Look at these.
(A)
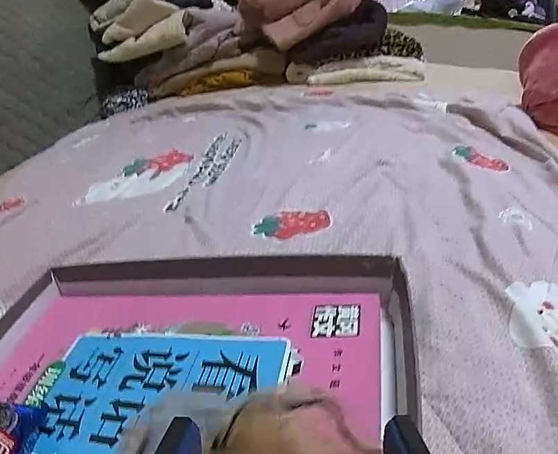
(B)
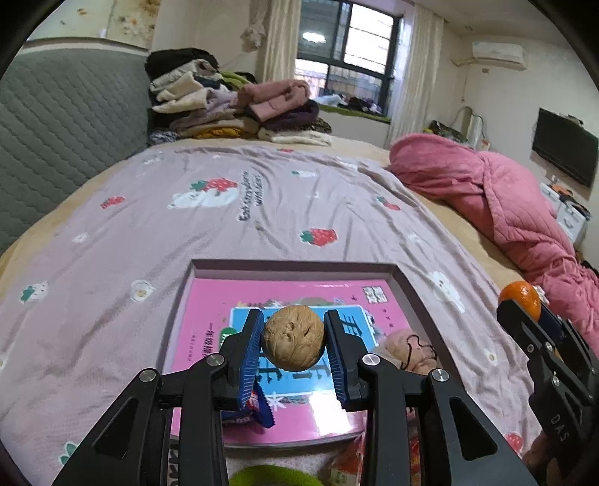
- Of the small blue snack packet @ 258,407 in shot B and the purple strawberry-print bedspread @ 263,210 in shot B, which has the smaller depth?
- The small blue snack packet.
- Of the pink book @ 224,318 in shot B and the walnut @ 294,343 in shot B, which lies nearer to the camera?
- The walnut.
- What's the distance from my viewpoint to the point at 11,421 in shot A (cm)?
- 19.1 centimetres.
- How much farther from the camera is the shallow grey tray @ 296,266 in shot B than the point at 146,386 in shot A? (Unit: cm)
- 7.9 centimetres.
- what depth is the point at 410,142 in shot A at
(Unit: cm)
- 56.6 centimetres.
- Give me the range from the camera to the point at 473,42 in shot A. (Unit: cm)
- 238.0 centimetres.
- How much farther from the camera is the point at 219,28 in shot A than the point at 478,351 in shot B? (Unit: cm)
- 100.2 centimetres.
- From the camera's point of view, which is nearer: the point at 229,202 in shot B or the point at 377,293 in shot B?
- The point at 377,293 in shot B.
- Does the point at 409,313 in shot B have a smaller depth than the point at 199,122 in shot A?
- Yes.
